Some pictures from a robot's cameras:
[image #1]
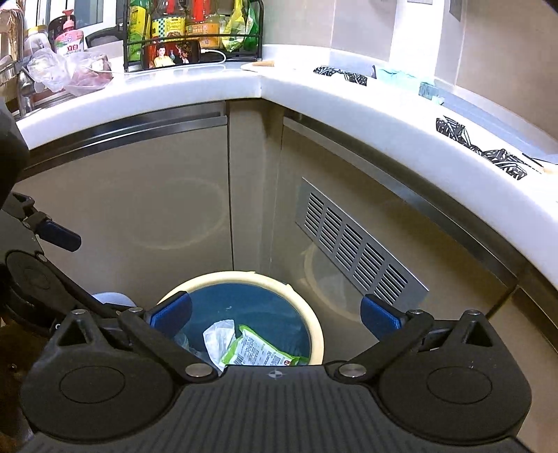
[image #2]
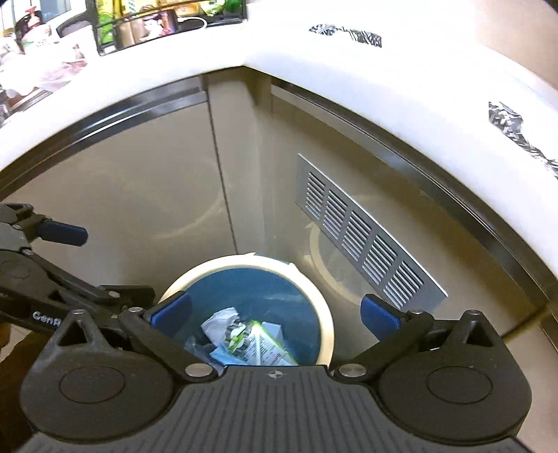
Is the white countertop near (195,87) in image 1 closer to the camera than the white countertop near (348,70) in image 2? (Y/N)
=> N
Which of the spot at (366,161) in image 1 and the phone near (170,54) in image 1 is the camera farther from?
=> the phone near (170,54) in image 1
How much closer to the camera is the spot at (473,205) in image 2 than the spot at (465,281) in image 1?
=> 4.4 cm
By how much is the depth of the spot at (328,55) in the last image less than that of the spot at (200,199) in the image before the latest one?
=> 22.0 cm
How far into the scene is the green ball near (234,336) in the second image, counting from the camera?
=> around 50.7 cm
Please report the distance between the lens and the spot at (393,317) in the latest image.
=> around 9.7 cm
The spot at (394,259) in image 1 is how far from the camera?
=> around 26.5 cm
